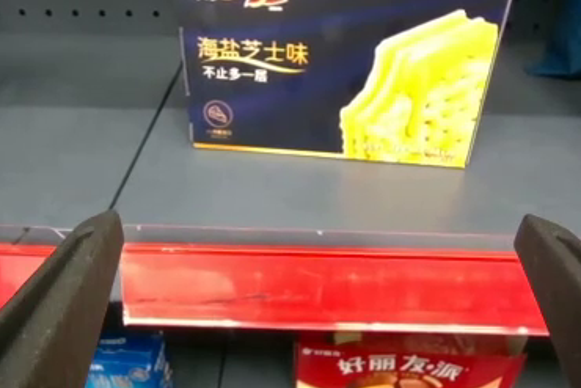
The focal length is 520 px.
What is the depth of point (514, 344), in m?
0.58
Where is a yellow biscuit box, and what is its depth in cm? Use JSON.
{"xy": [339, 49], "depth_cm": 30.0}
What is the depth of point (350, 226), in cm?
26.1
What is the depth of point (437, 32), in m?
0.30
